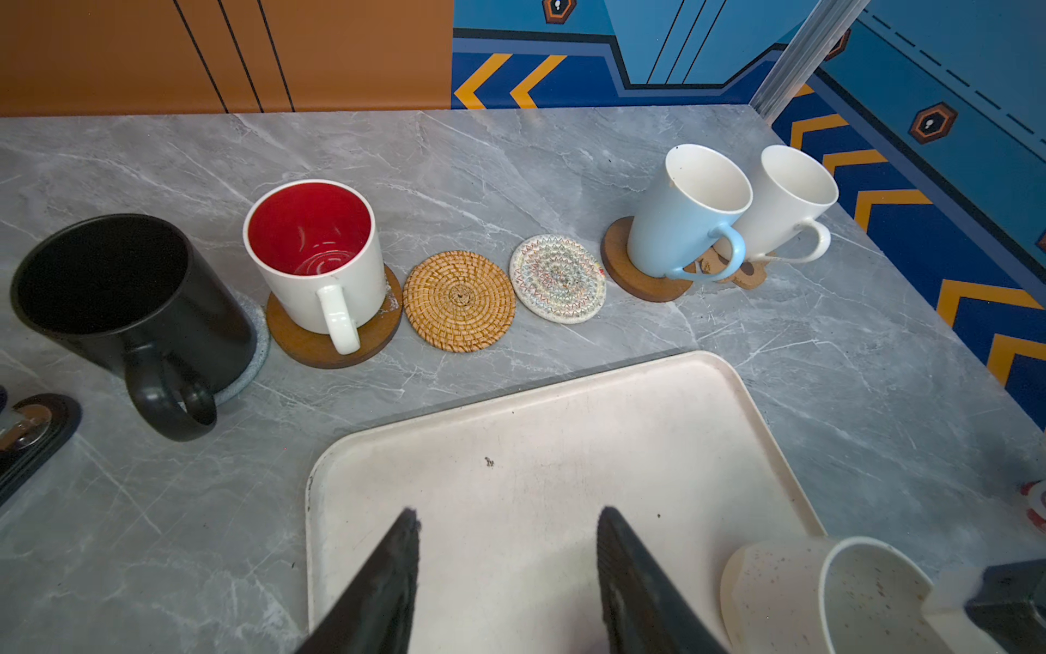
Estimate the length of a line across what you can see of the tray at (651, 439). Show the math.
Physical size ≈ 39.4 cm
Edge pixels: (307, 516), (805, 496)
Size in the image = √((805 - 307)² + (516 - 496)²) = 498 px
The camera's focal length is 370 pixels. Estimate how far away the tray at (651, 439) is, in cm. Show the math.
Distance from the camera = focal length · physical size / size in the image = 370 · 39.4 / 498 = 29.3 cm
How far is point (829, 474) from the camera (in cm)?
33.9
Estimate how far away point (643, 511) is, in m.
0.29
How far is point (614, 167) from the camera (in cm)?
50.0
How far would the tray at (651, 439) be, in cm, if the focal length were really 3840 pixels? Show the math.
Distance from the camera = focal length · physical size / size in the image = 3840 · 39.4 / 498 = 303.8 cm
